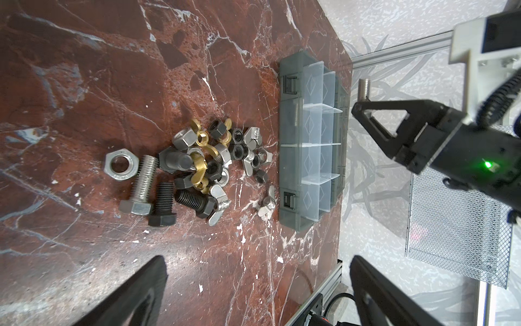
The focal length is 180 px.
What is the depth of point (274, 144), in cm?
33.7
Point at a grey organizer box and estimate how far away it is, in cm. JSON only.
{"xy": [313, 113], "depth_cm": 36.1}
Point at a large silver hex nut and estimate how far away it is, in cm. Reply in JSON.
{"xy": [123, 153], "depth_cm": 15.5}
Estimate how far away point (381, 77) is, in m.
0.667
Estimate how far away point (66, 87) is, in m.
0.136
